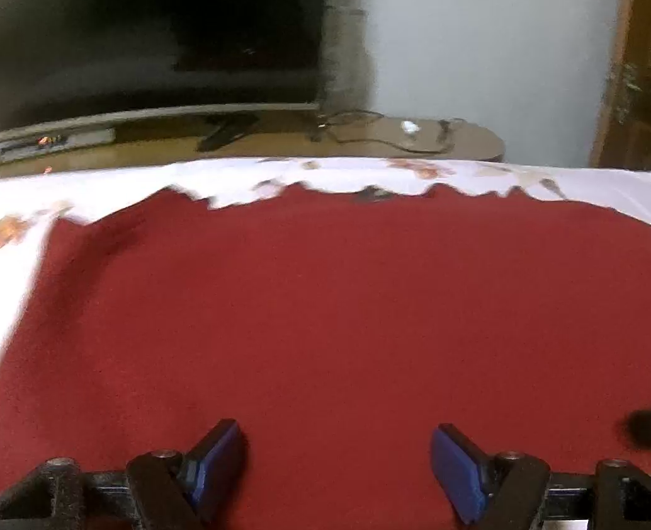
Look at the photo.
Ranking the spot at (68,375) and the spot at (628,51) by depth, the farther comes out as the spot at (628,51).
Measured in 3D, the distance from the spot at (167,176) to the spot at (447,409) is 27.0 centimetres.
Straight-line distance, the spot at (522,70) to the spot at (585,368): 121.2 centimetres.
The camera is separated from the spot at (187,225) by 24.4 centimetres.
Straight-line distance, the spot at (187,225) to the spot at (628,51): 137.2 centimetres.
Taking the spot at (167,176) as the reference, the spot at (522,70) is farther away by 80.9 centimetres.
